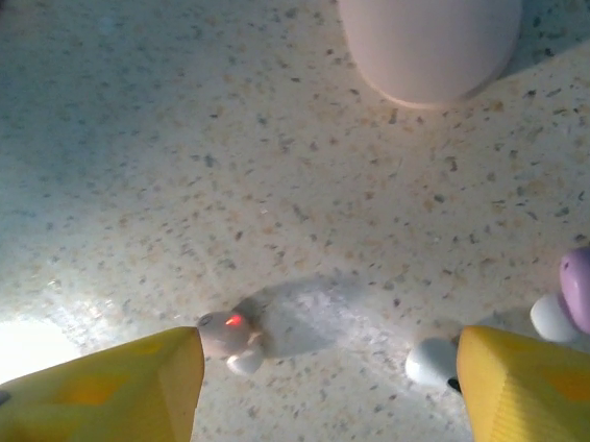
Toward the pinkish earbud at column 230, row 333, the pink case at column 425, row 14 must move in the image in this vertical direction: down.
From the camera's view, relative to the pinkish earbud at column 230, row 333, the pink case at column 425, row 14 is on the right.
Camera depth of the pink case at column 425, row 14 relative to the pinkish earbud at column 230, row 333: closer.
